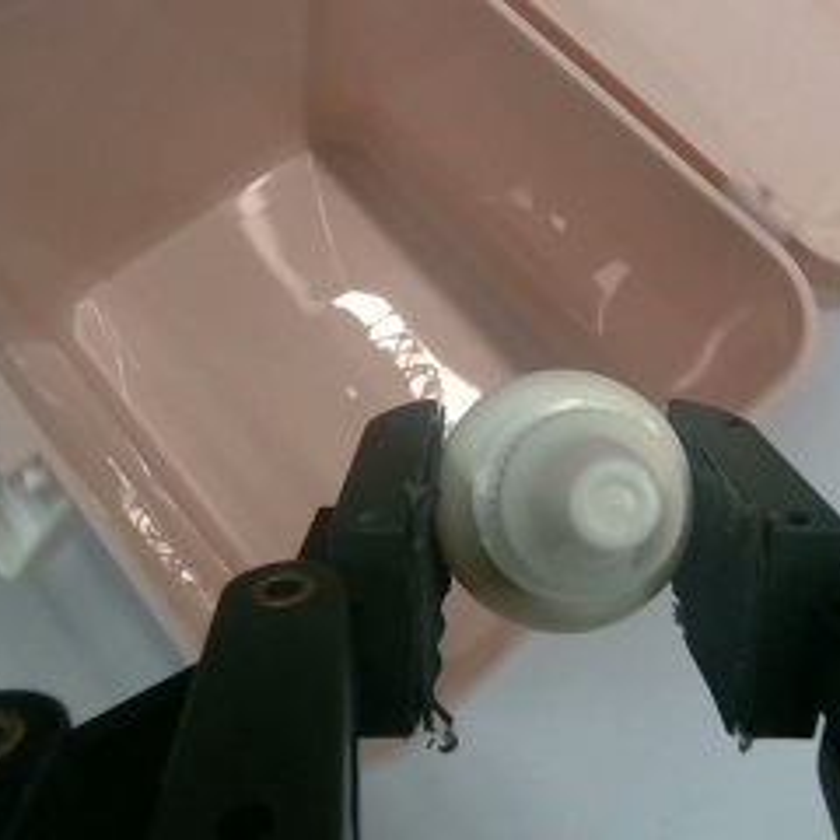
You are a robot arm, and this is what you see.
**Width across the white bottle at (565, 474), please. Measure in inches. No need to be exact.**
1 inch

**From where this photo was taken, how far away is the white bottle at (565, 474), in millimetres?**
81 millimetres

